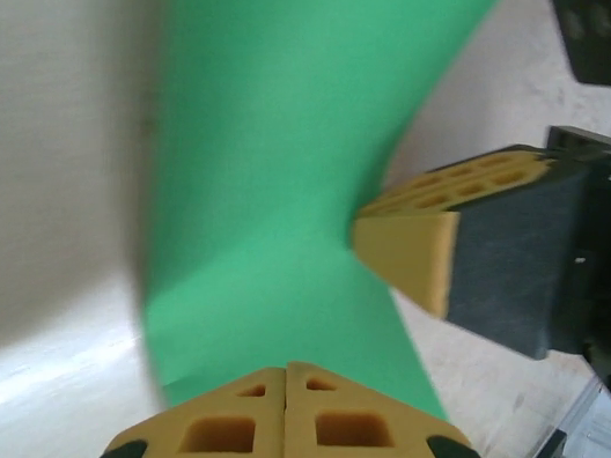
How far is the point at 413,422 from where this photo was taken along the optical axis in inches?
2.69

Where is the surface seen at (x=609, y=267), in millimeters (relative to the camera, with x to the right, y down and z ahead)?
(91, 12, 140)

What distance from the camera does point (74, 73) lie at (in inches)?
3.36

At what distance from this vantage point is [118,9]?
3.47 inches

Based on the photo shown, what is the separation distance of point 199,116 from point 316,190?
0.049 meters

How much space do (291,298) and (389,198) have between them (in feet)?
0.168

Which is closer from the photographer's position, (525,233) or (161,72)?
(161,72)

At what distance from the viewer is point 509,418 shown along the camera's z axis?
0.390 metres

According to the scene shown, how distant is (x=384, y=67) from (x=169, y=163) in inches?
3.37

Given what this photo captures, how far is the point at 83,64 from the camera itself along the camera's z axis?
8.6 centimetres

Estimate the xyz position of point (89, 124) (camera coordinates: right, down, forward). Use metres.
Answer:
(-0.045, -0.022, 0.090)

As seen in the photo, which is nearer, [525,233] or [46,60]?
[46,60]

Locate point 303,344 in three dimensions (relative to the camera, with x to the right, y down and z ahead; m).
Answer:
(-0.001, 0.041, 0.161)

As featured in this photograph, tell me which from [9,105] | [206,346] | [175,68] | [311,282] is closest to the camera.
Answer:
[9,105]

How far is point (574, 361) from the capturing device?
52.5cm

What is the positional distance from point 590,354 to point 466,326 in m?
0.040

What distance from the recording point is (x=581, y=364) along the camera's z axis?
56.4 centimetres

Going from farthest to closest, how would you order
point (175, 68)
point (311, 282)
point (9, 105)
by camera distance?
point (311, 282) > point (175, 68) > point (9, 105)

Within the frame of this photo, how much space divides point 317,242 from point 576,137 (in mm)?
104

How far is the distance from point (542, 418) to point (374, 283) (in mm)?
406

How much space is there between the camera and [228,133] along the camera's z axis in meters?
0.115

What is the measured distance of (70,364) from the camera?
100mm
